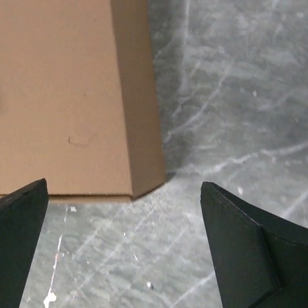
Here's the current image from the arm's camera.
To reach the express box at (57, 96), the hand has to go left.
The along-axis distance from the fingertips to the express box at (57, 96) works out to 0.094 meters.
